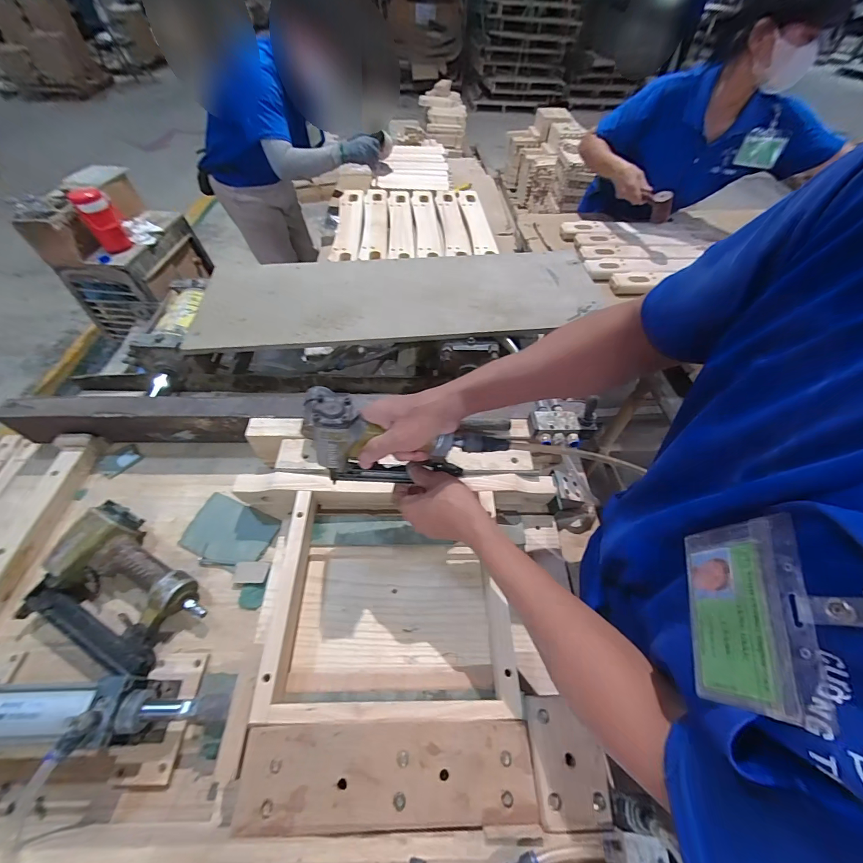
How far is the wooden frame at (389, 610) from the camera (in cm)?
48.8
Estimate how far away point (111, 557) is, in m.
0.455
